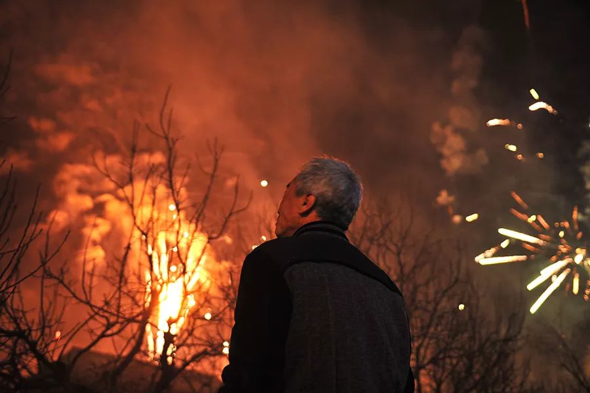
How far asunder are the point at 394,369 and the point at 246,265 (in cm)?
82

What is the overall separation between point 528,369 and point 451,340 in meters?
8.76

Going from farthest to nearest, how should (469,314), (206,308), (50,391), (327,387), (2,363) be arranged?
(469,314), (206,308), (50,391), (2,363), (327,387)

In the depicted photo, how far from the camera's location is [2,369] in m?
6.05

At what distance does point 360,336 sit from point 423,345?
17.1m

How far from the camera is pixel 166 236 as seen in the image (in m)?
10.4

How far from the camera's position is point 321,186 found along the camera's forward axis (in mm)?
2613

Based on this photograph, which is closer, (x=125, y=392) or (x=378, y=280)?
(x=378, y=280)

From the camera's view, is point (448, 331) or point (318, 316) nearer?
point (318, 316)

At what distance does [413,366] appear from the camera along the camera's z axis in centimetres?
1706

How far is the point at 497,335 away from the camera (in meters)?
20.1

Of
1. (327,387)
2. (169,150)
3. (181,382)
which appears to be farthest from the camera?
(181,382)

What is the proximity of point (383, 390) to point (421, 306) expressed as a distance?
16.9 metres

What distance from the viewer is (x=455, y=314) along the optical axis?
18984 mm

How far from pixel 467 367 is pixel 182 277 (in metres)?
11.7

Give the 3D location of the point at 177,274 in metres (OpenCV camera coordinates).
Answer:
(-2.28, 1.51, 10.27)

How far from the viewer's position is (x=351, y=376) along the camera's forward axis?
2.09 metres

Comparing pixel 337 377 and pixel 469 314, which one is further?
pixel 469 314

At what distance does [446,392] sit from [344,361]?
66.9ft

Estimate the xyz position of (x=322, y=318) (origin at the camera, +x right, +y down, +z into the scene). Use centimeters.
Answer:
(11, 48, 210)

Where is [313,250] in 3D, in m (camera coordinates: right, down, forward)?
(0.08, 0.23, 2.21)

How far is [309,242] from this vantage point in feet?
7.38

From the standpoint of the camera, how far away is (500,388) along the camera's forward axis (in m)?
20.2
